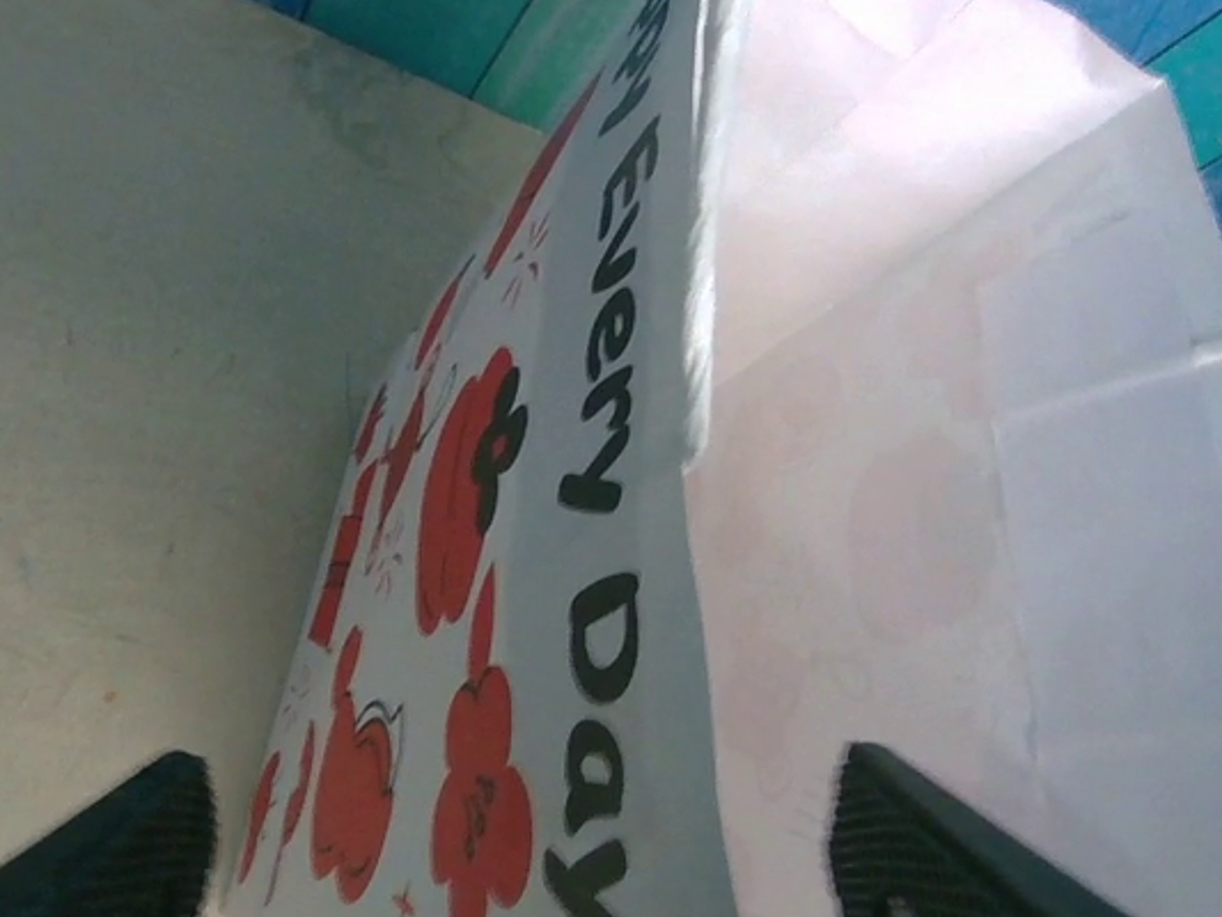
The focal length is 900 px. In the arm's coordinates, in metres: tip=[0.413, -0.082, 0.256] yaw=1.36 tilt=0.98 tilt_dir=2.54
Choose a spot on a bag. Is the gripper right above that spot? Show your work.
Bag: pixel (931, 459)
Going straight down, the gripper lands at: (162, 849)
Error right in the image ≈ 0.148 m
Error up in the image ≈ 0.090 m
Image right, in the arm's axes = (cos(yaw), sin(yaw)) = (cos(1.36), sin(1.36)) = (0.209, 0.978)
Image up, in the arm's axes = (-sin(yaw), cos(yaw)) = (-0.978, 0.209)
Move = error right × image right + error up × image up = 0.148 × (0.209, 0.978) + 0.090 × (-0.978, 0.209) = (-0.057, 0.164) m
New position = tip + move = (0.413, -0.082) + (-0.057, 0.164) = (0.356, 0.082) m
Distance to move = √((-0.057)² + 0.164²) = 0.174 m
Lined up (within 0.02 m)? 0.174 ≥ 0.02, so no
